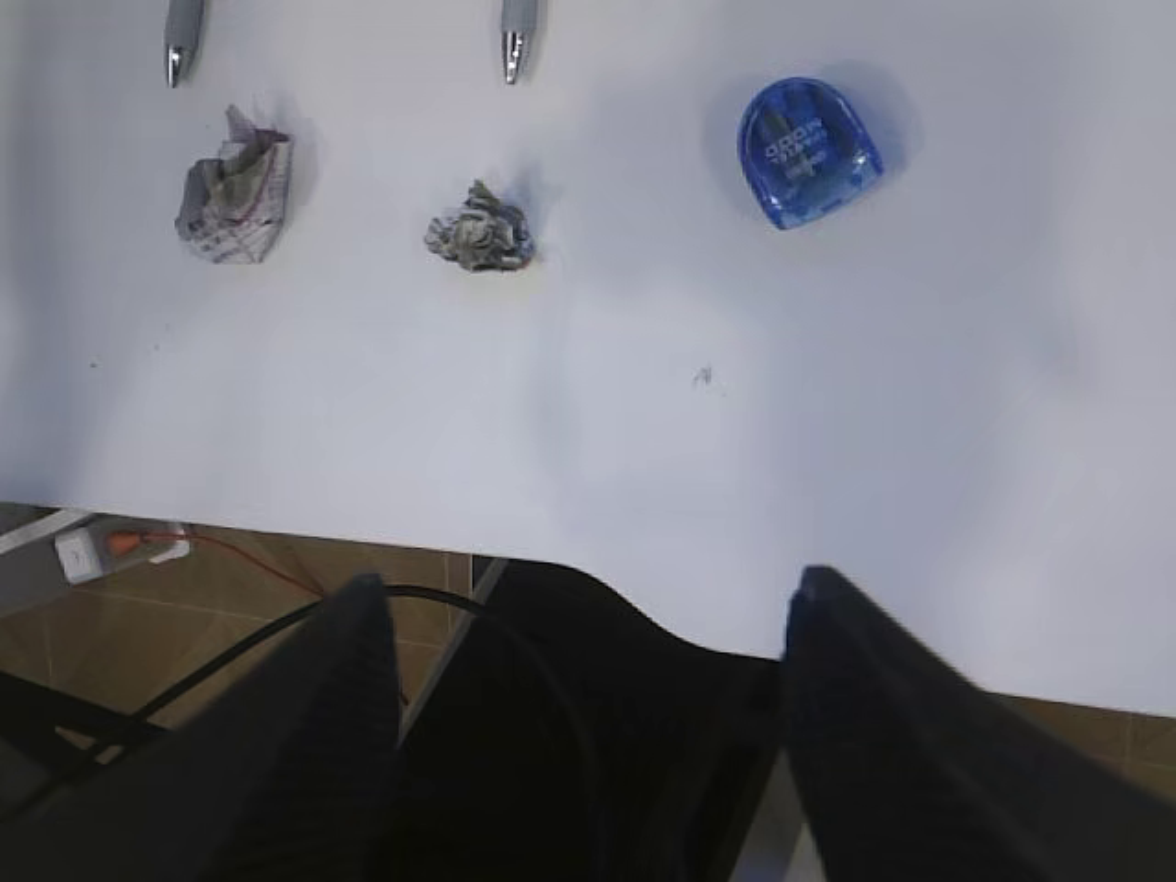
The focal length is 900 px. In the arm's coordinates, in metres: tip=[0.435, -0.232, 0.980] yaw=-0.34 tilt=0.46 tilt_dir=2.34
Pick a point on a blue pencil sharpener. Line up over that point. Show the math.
Blue pencil sharpener: pixel (811, 157)
Going straight down, the gripper lands at: (810, 363)
Offset right in the image ~ -0.002 m
Offset up in the image ~ 0.064 m
Image right, in the arm's axes = (cos(yaw), sin(yaw)) = (cos(-0.34), sin(-0.34)) = (0.943, -0.333)
Image up, in the arm's axes = (-sin(yaw), cos(yaw)) = (0.333, 0.943)
Move = offset right * image right + offset up * image up = -0.002 * (0.943, -0.333) + 0.064 * (0.333, 0.943) = (0.019, 0.061) m
New position = tip + move = (0.435, -0.232) + (0.019, 0.061) = (0.454, -0.171) m
Length of the move = sqrt(0.019**2 + 0.061**2) = 0.064 m
Lined up before the move (within 0.02 m)? 0.064 >= 0.02, so no
